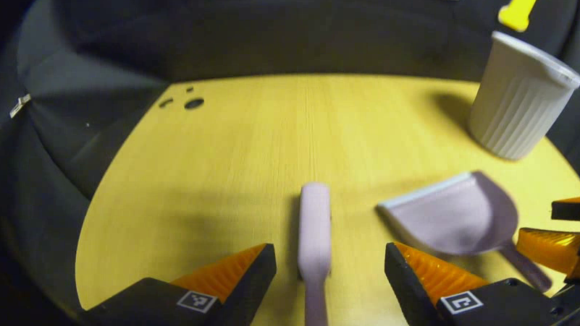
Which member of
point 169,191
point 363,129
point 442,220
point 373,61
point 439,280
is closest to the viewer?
point 439,280

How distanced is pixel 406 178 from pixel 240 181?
281mm

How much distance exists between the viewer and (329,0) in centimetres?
42.1

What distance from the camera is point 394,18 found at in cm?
44.9

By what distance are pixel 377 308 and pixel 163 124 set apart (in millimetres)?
597

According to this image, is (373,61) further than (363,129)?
Yes

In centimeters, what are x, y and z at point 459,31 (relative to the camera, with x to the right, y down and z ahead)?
(49.0, -44.8, 44.4)

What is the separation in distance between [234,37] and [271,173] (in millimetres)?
423

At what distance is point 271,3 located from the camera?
426mm

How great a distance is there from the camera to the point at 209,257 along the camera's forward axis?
0.287 metres

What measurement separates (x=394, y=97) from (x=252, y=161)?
1.375ft

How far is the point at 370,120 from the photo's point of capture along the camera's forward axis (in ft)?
1.576

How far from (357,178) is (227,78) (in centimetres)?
51.3

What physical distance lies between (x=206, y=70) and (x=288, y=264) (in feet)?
1.977

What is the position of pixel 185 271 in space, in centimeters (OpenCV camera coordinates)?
(-15.3, 17.3, 27.0)

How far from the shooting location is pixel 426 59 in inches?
21.61

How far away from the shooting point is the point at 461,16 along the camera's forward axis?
0.402 m

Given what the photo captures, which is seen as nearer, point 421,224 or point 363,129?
point 421,224

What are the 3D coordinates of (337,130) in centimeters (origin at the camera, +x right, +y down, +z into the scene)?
(9.5, -7.5, 46.0)

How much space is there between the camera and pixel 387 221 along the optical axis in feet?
1.012

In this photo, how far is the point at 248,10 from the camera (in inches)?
17.30

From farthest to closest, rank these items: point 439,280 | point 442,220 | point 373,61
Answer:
1. point 373,61
2. point 442,220
3. point 439,280
